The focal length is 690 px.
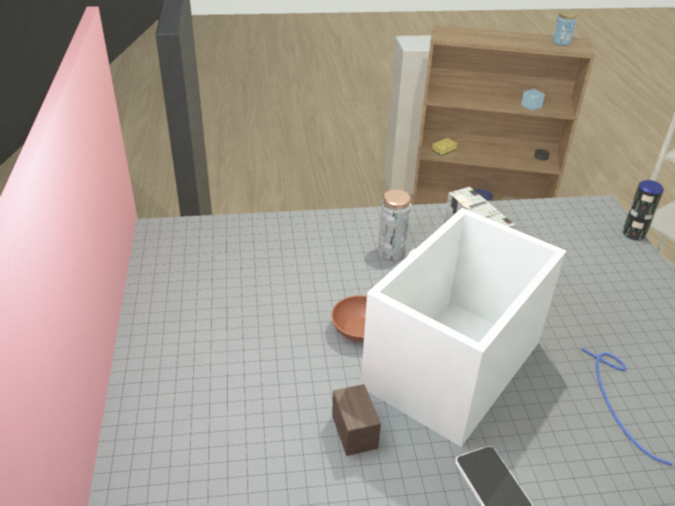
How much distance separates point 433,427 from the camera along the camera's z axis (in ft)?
3.71

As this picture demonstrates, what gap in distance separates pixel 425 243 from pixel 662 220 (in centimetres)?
154.5

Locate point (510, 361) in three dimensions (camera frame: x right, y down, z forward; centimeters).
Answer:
(29.2, 18.3, 116.0)

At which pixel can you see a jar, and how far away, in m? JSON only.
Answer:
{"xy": [394, 224], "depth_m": 1.417}

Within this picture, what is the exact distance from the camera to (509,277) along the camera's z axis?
4.111 feet

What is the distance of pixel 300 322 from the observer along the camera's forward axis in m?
1.32

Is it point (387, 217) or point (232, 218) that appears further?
point (232, 218)

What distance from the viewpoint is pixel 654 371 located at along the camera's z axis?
125.1cm

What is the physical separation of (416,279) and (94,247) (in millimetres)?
544

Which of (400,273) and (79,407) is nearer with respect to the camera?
(79,407)

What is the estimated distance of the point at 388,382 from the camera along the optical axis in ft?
3.76

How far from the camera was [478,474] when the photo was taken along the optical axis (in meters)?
1.06

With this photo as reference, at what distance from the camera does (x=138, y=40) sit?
4882 mm

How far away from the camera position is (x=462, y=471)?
1.06 meters

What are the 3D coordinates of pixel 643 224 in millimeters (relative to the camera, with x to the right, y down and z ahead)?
(682, -63, 1534)

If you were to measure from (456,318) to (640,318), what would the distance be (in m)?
0.37

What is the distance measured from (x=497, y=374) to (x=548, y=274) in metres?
0.18

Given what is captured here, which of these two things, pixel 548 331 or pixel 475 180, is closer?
pixel 548 331
